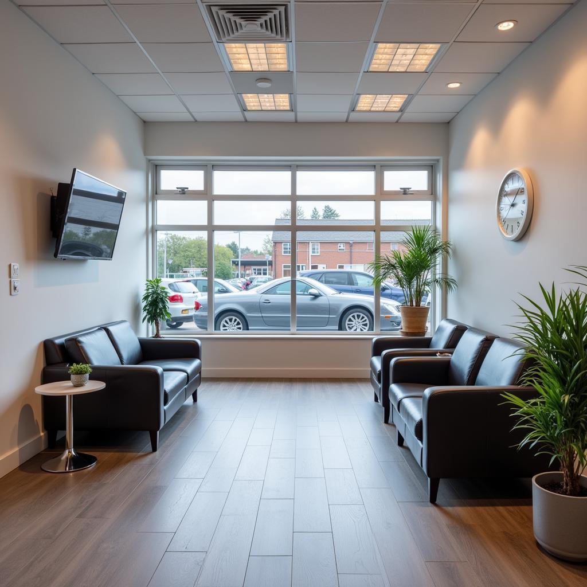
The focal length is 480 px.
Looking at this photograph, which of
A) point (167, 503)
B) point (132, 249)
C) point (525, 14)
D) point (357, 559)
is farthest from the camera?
point (132, 249)

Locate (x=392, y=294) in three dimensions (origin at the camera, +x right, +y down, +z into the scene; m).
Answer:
(1.25, 0.02, 6.06)

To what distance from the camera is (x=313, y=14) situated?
3219 millimetres

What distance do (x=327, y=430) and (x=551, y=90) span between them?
3011 mm

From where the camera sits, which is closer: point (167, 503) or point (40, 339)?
point (167, 503)

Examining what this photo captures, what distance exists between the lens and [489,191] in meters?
4.41

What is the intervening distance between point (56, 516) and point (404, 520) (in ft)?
5.93

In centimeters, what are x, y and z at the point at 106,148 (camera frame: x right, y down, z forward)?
(-180, -139, 461)

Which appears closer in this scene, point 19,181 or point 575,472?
point 575,472

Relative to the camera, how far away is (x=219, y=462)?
3.26 metres

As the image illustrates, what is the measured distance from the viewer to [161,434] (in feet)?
12.6

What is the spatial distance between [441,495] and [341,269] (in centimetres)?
357

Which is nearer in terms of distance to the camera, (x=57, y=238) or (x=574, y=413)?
(x=574, y=413)

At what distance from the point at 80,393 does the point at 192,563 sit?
4.86ft

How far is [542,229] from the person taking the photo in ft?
11.3

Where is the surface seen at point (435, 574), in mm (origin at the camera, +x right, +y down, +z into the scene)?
(596, 1176, 2004)

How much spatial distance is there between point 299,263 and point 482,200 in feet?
7.72

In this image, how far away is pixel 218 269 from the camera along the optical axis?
19.9ft

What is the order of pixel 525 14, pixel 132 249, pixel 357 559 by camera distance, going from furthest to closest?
pixel 132 249
pixel 525 14
pixel 357 559

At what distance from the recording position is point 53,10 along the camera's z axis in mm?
3162

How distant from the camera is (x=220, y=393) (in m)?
5.14

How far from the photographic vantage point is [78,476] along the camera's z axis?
9.95 feet

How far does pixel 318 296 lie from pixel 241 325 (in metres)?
1.04
